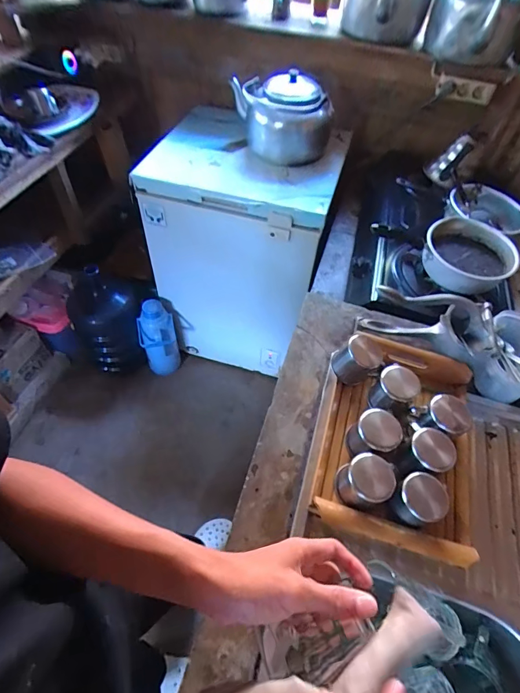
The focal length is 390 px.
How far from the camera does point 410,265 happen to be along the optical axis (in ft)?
3.147

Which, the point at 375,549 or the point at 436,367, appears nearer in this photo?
the point at 375,549

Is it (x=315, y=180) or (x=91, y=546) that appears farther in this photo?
(x=315, y=180)

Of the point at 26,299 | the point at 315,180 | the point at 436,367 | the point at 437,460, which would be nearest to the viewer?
the point at 437,460

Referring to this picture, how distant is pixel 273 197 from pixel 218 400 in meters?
0.853

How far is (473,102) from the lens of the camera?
1.217 meters

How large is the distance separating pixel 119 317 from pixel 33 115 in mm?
709

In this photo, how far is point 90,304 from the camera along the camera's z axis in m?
1.520

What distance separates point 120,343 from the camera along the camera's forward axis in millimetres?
1557

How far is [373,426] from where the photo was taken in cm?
58.1

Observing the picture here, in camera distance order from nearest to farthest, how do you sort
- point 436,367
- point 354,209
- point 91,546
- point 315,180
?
point 91,546 → point 436,367 → point 315,180 → point 354,209

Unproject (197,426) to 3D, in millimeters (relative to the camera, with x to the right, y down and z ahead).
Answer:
(-255, 328, 1598)

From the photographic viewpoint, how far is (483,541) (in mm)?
570

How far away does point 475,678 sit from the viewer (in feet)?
1.752

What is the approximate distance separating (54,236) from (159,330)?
1.658 ft

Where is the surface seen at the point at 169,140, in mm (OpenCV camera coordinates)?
(-301, -684, 1298)

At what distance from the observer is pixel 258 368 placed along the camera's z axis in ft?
5.478

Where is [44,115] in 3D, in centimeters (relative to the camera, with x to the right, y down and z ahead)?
(-69.8, -75.0, 126.7)

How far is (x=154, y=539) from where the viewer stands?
33.1cm

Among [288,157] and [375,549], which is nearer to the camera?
[375,549]

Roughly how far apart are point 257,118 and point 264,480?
40.32 inches

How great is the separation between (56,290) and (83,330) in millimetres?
224

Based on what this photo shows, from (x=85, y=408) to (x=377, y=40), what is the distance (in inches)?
62.92
